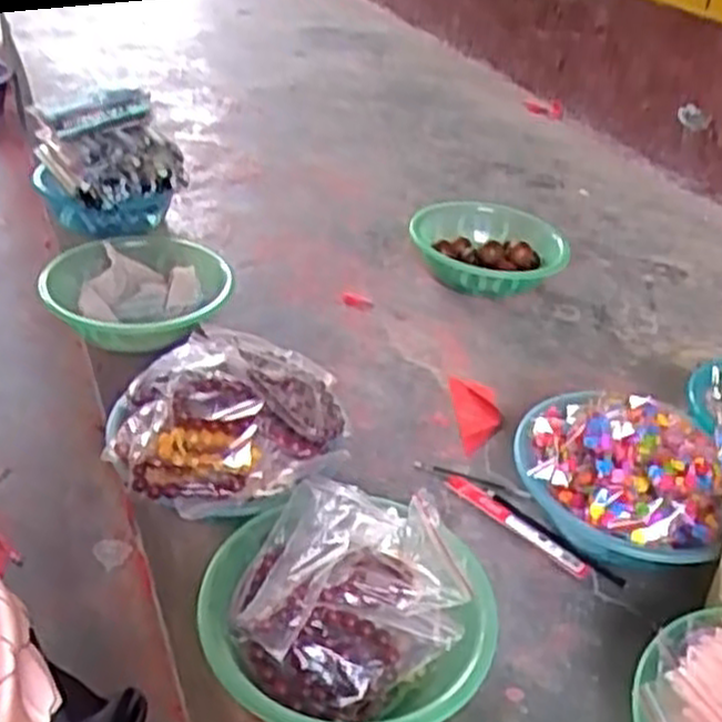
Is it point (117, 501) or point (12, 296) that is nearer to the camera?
point (117, 501)

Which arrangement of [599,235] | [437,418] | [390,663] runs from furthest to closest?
[599,235] > [437,418] > [390,663]

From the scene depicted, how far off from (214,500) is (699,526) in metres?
0.451

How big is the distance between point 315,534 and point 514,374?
47.4 cm

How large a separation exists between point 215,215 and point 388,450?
74.6cm

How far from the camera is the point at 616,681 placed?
74.2cm

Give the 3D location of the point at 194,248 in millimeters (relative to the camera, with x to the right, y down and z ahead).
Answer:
(-241, -162, 1249)

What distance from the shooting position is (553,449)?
88.1 centimetres

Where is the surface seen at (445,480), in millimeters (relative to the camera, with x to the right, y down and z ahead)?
(93, 132, 958)

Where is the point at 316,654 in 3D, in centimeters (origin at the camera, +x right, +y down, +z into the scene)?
(-3.5, 23.3, 69.2)

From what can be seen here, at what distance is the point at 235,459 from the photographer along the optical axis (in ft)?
2.650

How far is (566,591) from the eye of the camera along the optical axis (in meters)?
0.833

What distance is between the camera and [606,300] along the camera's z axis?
4.342 feet

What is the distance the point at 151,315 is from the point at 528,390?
500 mm

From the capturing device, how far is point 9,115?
228.1 centimetres

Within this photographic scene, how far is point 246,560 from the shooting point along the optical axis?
0.766 meters

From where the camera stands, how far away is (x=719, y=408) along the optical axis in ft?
3.180

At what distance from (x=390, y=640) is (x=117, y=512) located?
1.821ft

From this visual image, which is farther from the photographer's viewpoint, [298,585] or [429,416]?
[429,416]

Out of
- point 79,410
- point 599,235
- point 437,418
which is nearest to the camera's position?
point 437,418

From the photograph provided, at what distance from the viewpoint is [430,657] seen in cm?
72.2

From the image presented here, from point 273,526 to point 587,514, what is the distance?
30.1 centimetres

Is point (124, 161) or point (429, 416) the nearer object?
point (429, 416)
